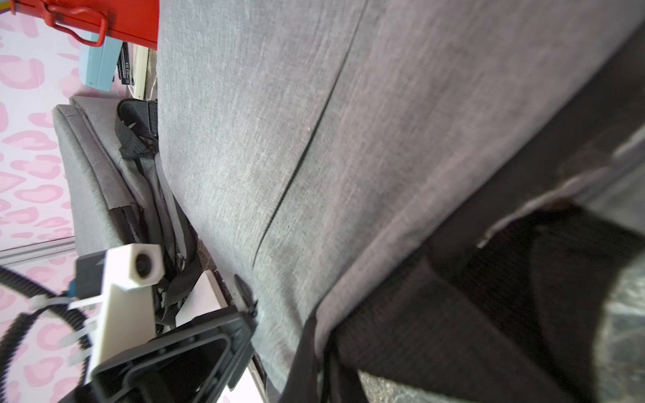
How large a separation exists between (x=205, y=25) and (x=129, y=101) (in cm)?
26.0

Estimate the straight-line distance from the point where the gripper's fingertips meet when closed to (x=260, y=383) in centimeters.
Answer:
22.5

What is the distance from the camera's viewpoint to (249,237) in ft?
0.410

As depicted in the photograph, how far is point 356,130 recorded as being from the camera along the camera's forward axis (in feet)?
0.254

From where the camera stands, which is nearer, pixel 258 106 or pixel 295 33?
pixel 295 33

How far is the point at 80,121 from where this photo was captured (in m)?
0.367

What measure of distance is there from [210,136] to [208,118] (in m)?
0.011

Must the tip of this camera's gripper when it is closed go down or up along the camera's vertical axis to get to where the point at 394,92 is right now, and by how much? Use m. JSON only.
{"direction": "up", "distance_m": 0.081}

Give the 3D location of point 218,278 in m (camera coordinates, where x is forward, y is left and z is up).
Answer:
(0.294, 0.132, -0.092)

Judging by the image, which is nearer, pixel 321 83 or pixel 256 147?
pixel 321 83

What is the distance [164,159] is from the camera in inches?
8.23

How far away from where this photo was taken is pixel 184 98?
169 millimetres

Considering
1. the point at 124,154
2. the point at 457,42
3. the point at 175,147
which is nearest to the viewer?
the point at 457,42

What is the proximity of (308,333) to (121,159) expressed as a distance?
0.407 meters

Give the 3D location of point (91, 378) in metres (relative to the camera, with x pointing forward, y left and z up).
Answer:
(0.129, 0.131, -0.094)

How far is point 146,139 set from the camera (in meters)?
0.338

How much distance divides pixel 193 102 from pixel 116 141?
0.311 metres

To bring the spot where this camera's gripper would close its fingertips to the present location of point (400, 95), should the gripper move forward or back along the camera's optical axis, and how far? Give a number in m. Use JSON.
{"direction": "back", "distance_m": 0.029}

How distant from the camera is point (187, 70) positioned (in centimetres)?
15.8

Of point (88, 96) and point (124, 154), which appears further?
point (88, 96)

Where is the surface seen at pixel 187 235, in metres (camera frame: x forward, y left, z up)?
(0.318, 0.186, -0.044)

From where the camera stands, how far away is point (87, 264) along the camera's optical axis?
17.0 cm

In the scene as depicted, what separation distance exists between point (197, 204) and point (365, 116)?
14.3cm

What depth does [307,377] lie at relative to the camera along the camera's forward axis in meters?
0.064

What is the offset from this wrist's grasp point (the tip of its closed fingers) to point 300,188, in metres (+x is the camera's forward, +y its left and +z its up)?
(0.006, 0.010, 0.057)

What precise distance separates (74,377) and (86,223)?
55.3cm

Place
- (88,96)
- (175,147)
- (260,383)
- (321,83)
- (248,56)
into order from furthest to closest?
1. (88,96)
2. (260,383)
3. (175,147)
4. (248,56)
5. (321,83)
